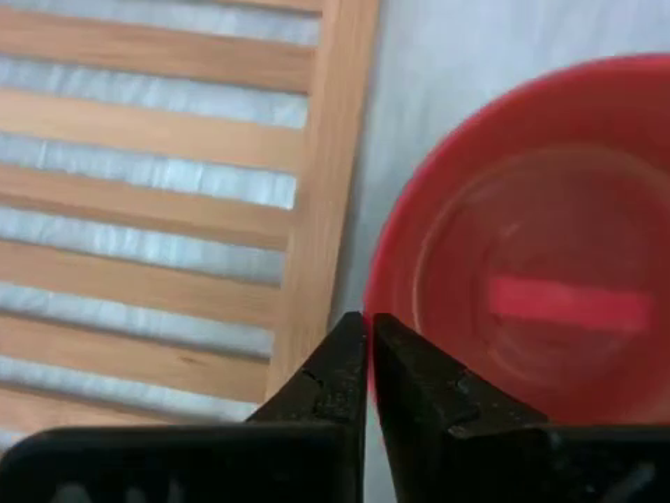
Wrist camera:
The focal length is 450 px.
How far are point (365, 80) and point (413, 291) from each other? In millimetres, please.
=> 68 millimetres
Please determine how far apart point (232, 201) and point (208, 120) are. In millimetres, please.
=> 28 millimetres
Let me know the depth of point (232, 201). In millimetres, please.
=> 153 millimetres
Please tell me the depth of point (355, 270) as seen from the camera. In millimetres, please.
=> 155 millimetres
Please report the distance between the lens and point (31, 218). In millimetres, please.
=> 160 millimetres
